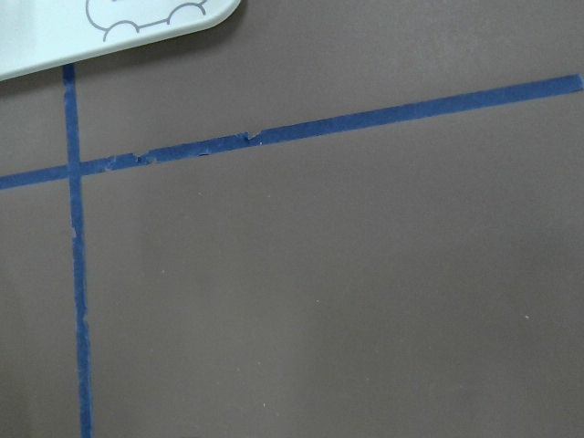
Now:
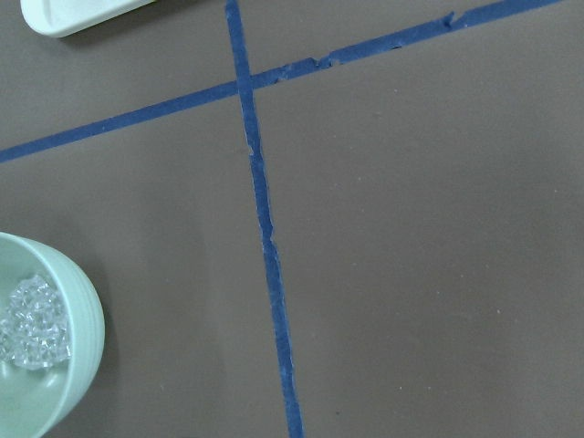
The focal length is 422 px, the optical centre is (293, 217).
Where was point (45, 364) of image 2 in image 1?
out of view
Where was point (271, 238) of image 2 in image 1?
[84, 318]
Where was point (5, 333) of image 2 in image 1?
out of view
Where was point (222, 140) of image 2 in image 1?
[49, 219]
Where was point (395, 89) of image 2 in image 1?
[200, 192]
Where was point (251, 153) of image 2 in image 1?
[74, 236]
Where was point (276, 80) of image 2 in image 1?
[102, 170]
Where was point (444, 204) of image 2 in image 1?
[231, 302]
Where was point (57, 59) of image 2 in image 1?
out of view
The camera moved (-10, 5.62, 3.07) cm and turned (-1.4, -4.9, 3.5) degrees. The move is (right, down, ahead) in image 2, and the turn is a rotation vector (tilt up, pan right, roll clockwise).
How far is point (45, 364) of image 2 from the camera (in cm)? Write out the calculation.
Match in image 1: out of view, so can't triangulate
Estimated depth ≈ 30.0 cm
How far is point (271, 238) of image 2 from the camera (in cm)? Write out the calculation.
Match in image 1: (84, 318)
Lens distortion: small
Corrected for the turn = (84, 318) rotated by (1.4, 4.9, -3.5) degrees = (134, 315)
Disparity in x = 134 - 271 = -137 px
Pixels from centre = 134 - 293 = -159 px
Depth = (focal length * move right - pixels from centre * move ahead) / disparity = (422 * (-10) - (-159) * 3.07) / (-137) = (-4220 - (-488.13)) / (-137) = -3731.87 / (-137) = 27.2 cm
